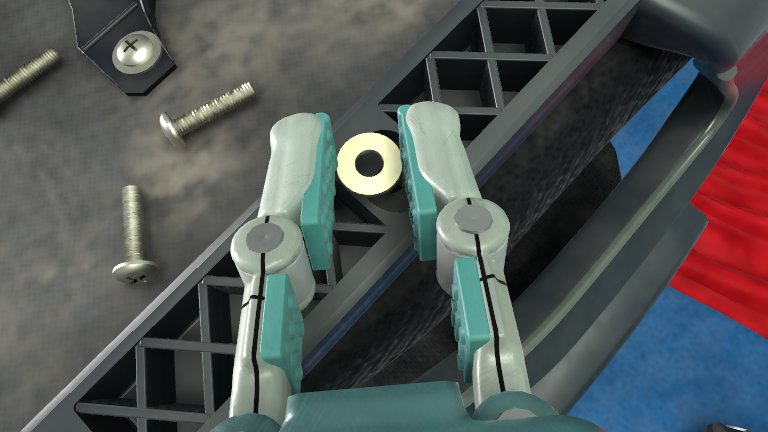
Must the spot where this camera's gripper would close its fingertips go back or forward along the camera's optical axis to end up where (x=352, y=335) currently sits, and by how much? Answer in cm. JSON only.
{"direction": "forward", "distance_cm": 3.3}

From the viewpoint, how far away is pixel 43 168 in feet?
0.594

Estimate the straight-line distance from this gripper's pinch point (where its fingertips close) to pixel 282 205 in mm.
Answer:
25

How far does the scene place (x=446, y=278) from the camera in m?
0.101

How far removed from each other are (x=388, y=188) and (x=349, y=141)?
0.016 m

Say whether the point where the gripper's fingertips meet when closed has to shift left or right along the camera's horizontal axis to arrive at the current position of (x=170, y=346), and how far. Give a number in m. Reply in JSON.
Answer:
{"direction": "left", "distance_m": 0.049}

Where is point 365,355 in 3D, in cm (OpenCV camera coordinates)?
(-0.5, 4.1, 15.9)

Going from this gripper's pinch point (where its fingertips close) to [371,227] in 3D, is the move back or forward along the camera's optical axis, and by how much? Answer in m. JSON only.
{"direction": "forward", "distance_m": 0.018}

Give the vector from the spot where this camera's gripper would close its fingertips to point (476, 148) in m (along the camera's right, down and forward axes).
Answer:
(0.028, -0.007, 0.022)

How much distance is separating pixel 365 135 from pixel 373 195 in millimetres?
15

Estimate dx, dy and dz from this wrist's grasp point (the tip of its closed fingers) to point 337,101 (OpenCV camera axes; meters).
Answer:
(-0.012, -0.027, 0.058)

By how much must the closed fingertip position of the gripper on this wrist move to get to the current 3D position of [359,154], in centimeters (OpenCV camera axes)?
(-0.2, -0.4, 1.2)

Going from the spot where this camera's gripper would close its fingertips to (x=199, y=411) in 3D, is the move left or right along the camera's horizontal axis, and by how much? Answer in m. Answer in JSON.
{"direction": "left", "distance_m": 0.041}

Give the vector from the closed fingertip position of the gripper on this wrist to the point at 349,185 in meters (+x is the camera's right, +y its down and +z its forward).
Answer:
(-0.005, 0.004, 0.010)

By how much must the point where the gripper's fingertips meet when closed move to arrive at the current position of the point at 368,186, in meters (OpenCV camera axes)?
(0.000, 0.004, 0.010)

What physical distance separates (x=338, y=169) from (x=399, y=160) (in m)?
0.015

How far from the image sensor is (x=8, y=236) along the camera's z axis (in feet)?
0.571

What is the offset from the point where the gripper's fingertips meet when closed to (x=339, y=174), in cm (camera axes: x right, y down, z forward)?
(-0.7, 0.1, 1.1)

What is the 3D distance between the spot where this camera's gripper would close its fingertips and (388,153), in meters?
0.014

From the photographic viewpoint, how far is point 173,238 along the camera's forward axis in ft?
0.550
